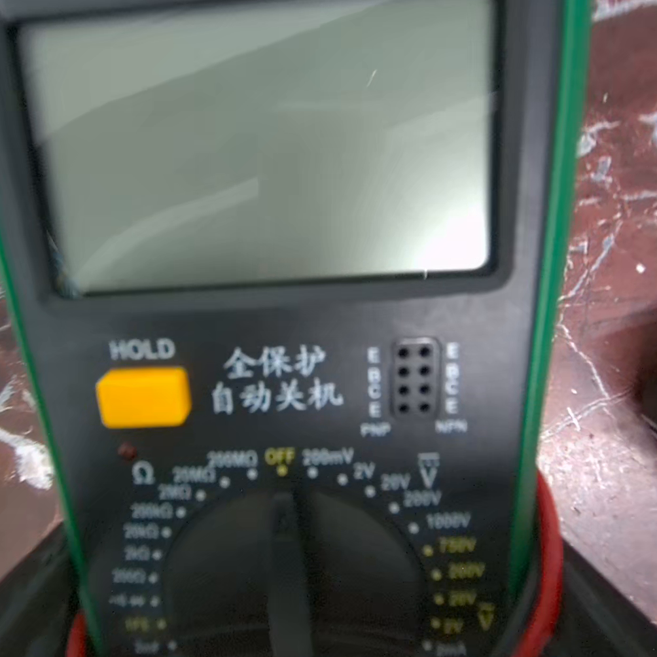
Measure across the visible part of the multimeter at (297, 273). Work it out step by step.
True size ≈ 7.9 cm
Opposite edges: (0, 273), (561, 273)
Size in pixels = 561 - 0 = 561 px
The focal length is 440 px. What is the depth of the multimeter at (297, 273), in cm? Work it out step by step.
Depth = focal length × true size / size in pixels = 440 × 7.9 / 561 = 6.2 cm
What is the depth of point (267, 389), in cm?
6.5
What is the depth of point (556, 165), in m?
0.06
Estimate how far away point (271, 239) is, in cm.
6.2
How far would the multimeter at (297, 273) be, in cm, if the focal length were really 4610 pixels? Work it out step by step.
Depth = focal length × true size / size in pixels = 4610 × 7.9 / 561 = 64.9 cm
